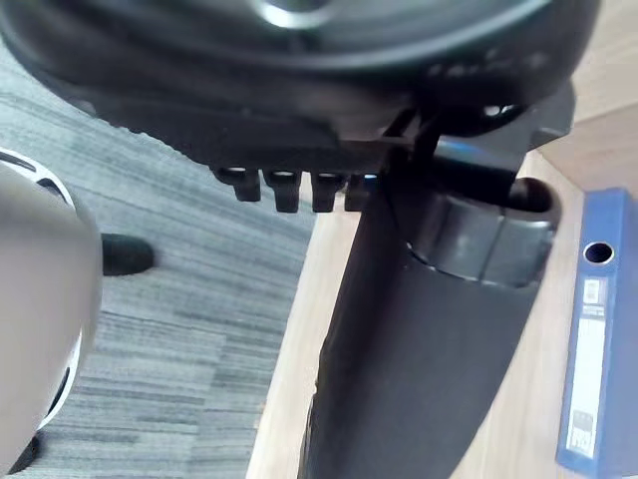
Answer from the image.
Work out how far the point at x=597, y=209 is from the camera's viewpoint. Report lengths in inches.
12.1 in

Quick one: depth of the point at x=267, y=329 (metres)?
0.613 m

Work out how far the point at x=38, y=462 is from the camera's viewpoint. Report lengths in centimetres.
44.1 cm

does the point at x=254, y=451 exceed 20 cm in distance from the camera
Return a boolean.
True

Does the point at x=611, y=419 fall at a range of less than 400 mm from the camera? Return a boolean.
True

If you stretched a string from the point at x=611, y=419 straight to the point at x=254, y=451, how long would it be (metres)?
0.555 m

